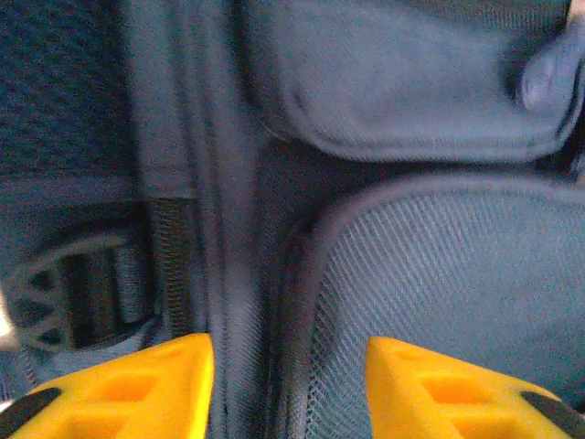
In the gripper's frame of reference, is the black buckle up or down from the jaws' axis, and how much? 0.013m up
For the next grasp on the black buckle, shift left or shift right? Left
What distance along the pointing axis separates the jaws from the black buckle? Roughly 0.006m
